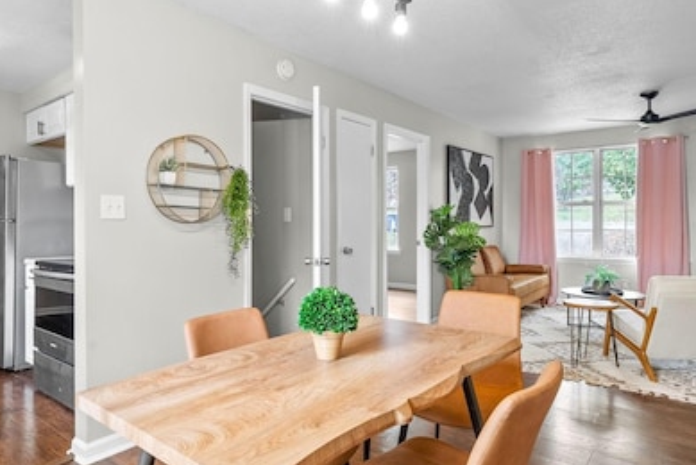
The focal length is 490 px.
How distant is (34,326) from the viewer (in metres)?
3.26

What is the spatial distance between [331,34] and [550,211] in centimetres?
475

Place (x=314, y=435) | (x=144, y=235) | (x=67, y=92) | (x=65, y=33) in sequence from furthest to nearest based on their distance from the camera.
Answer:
(x=67, y=92) → (x=65, y=33) → (x=144, y=235) → (x=314, y=435)

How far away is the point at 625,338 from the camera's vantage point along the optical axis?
146 inches

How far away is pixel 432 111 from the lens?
17.8ft

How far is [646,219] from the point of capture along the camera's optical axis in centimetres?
611

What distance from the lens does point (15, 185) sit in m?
3.63

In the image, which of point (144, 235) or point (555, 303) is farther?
point (555, 303)

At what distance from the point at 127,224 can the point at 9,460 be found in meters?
1.25

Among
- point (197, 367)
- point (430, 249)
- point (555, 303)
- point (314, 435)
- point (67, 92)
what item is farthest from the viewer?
point (555, 303)

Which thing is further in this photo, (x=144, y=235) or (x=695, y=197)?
(x=695, y=197)

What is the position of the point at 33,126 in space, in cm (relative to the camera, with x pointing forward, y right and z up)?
(415, -274, 93)

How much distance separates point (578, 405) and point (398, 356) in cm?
210

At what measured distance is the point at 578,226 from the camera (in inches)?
266

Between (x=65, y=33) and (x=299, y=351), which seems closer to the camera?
(x=299, y=351)

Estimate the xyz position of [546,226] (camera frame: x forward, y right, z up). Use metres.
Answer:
(6.85, 2.69, 0.10)

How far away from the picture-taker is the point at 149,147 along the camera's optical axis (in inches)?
100

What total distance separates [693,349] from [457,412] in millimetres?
2442

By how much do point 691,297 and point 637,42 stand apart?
1724 millimetres

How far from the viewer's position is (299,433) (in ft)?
3.32

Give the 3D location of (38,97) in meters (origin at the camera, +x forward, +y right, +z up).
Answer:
(4.12, -2.67, 1.17)

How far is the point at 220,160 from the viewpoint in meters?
2.90

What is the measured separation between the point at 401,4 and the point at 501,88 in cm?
306
